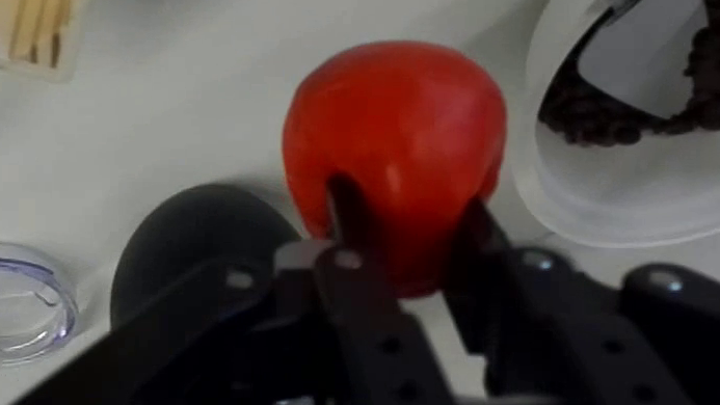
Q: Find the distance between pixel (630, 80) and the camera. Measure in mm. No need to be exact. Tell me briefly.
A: 306 millimeters.
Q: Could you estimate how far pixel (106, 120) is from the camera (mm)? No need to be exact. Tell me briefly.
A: 294 millimeters or so.
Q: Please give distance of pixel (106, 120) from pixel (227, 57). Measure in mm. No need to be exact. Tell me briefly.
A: 56 millimeters
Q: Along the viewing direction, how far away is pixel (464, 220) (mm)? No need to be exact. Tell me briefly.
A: About 150 millimeters from the camera.
